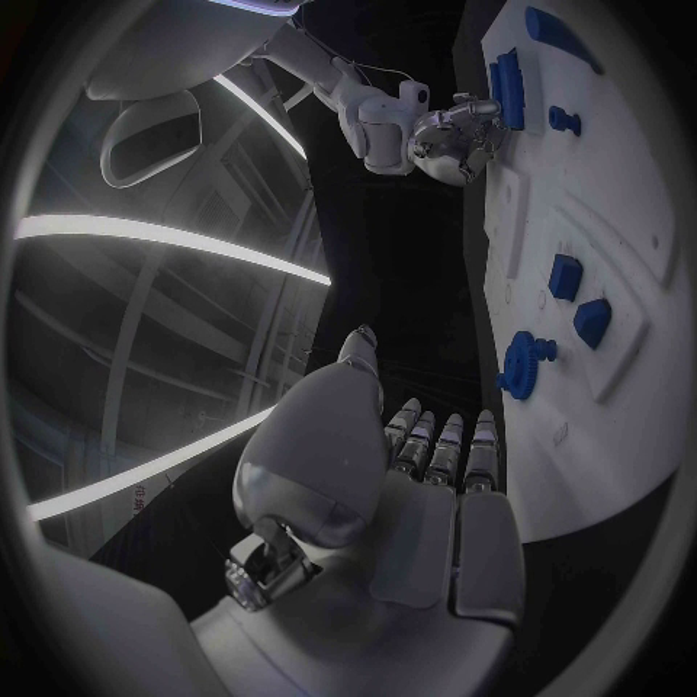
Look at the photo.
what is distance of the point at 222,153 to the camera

Roughly 1.56 meters.

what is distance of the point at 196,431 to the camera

Roughly 1.75 meters.

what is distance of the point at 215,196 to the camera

Roughly 1.68 meters.

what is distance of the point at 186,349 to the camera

Roughly 1.62 meters.

